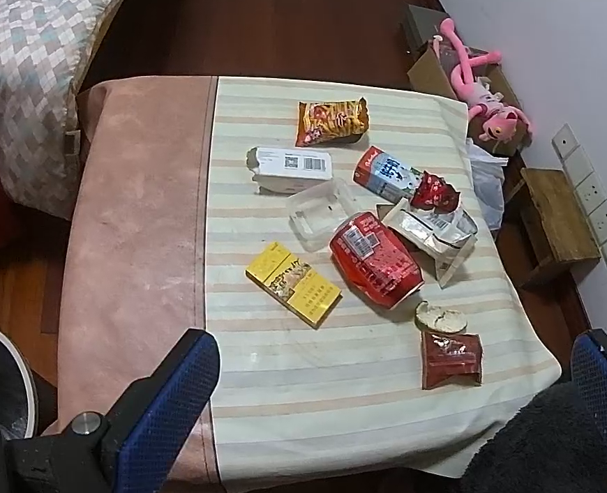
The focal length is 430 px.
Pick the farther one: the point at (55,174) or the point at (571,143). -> the point at (571,143)
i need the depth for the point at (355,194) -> ~59.0cm
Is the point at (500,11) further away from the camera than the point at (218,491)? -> yes
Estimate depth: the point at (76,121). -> ~65.7cm
